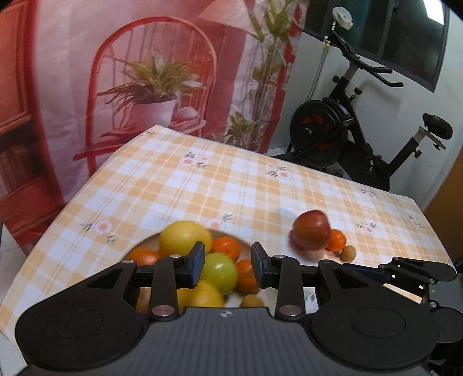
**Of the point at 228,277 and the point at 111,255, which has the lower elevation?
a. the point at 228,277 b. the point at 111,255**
b.

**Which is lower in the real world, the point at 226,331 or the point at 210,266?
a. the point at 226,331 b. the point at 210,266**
b.

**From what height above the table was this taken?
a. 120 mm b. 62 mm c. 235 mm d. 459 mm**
c.

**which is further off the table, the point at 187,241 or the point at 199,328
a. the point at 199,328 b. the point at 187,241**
a.

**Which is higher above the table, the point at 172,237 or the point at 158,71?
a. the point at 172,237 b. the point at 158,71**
b.

